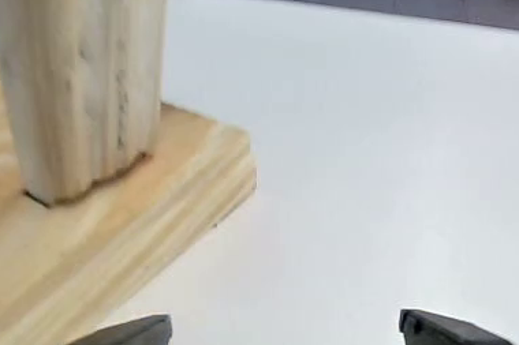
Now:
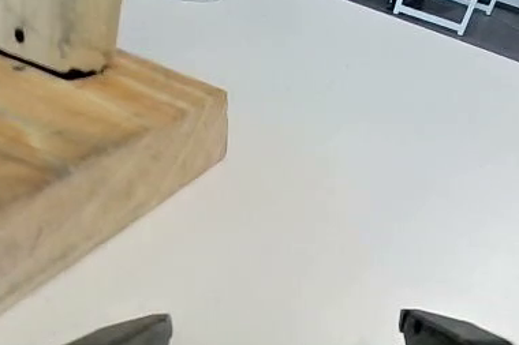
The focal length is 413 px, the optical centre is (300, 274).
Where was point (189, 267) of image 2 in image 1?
hidden
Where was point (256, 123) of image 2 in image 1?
hidden
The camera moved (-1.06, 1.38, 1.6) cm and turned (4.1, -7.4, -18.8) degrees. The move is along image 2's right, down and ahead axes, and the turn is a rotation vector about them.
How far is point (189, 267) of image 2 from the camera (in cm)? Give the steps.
Same point in image 1: hidden, so can't triangulate
Depth ≈ 13.7 cm
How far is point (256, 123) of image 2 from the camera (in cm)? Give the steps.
Same point in image 1: hidden, so can't triangulate
Depth ≈ 21.4 cm
